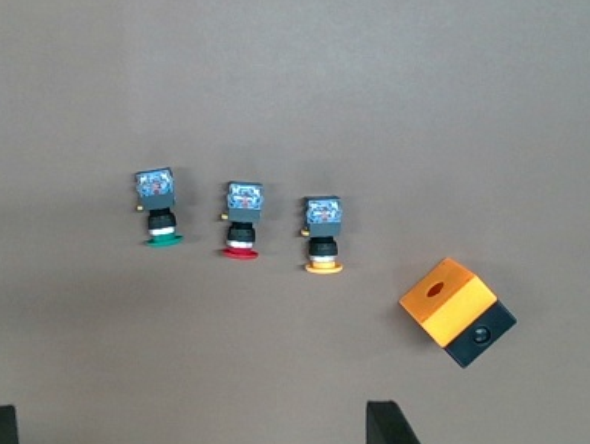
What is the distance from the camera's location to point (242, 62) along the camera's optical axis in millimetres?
590

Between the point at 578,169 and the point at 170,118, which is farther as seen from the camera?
the point at 578,169

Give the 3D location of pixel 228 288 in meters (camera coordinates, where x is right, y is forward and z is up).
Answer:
(-0.072, 0.635, -0.071)

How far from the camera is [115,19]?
1.853 ft

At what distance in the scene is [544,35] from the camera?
0.62 meters

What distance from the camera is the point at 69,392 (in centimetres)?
63.5

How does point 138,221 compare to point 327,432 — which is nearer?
point 138,221

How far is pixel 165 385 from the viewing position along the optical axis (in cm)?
64.7

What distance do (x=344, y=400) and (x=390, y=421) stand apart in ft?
1.84

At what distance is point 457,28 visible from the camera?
610 mm

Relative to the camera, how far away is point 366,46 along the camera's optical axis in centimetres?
60.3

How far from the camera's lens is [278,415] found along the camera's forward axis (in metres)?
0.67

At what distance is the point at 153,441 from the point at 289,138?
1.210 feet

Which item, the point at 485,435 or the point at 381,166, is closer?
the point at 381,166

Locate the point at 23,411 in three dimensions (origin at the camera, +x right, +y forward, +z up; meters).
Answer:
(-0.300, 0.632, -0.210)

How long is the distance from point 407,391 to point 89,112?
0.46 metres

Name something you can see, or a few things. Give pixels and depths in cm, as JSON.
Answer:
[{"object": "button", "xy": [155, 204], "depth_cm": 57.8}]

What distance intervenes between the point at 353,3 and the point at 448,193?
22.0cm
